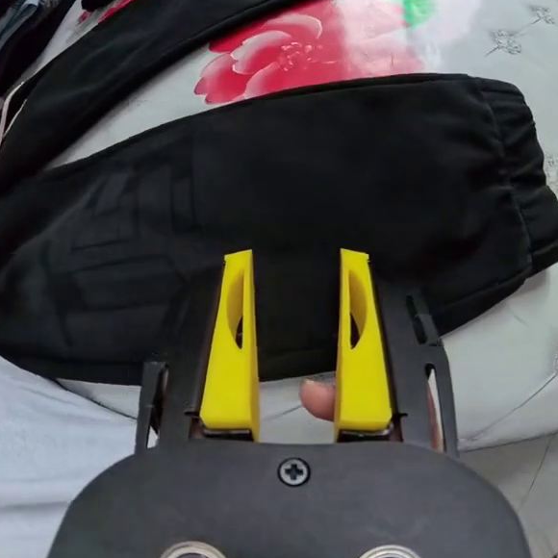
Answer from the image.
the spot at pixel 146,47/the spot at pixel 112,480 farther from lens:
The spot at pixel 146,47
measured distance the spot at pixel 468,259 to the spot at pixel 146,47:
0.374 m
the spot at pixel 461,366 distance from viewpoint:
0.154 m
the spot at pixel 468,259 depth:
0.148 m
